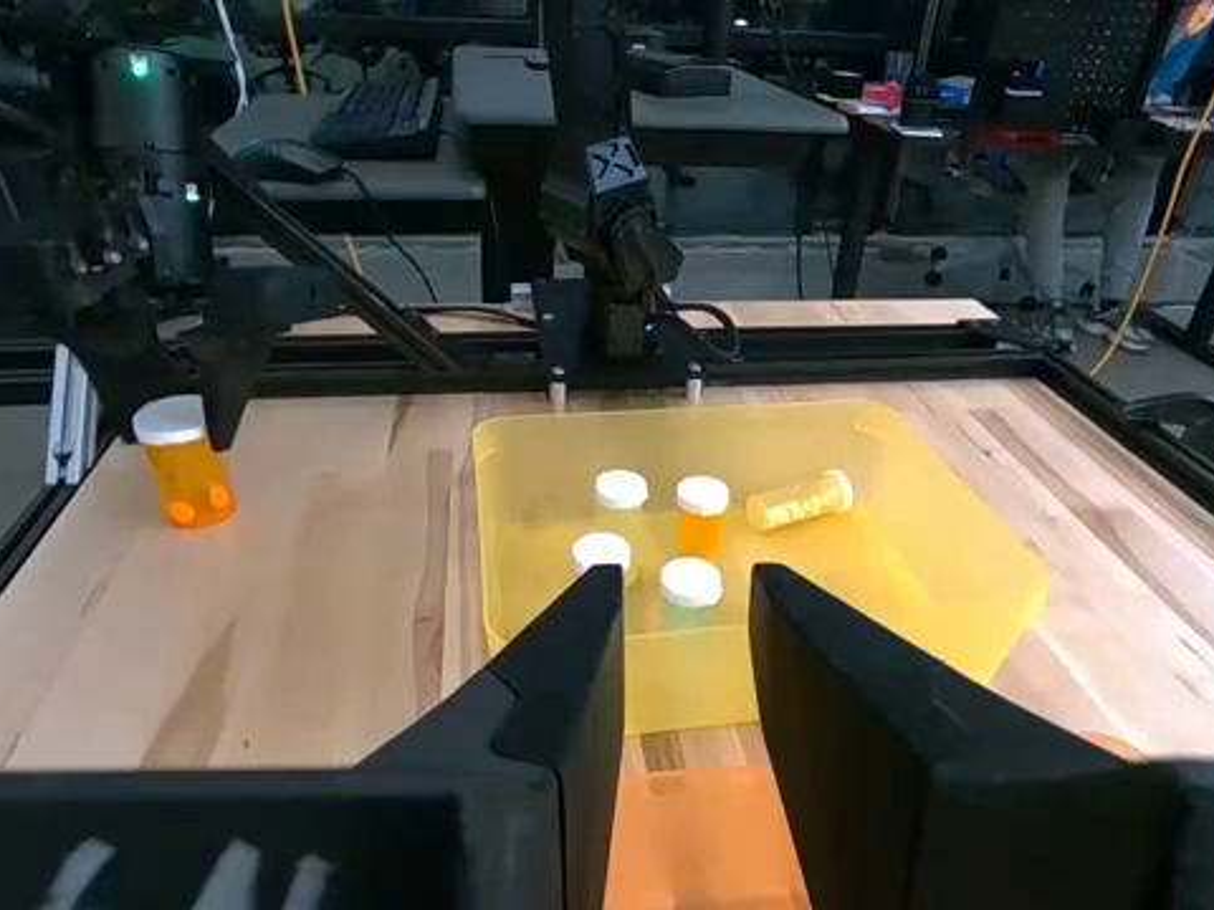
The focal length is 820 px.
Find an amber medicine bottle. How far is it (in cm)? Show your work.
Location: (183, 481)
Edges: (163, 400), (208, 523)
Span in the image = √((208 − 163)² + (523 − 400)²) = 131 px
Actual span ≈ 7.3 cm
Distance = focal length × actual span ÷ span in the image = 820 × 7.3 ÷ 131 = 45.7 cm
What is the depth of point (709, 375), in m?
0.65
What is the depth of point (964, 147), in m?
2.22
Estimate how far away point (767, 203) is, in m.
3.47
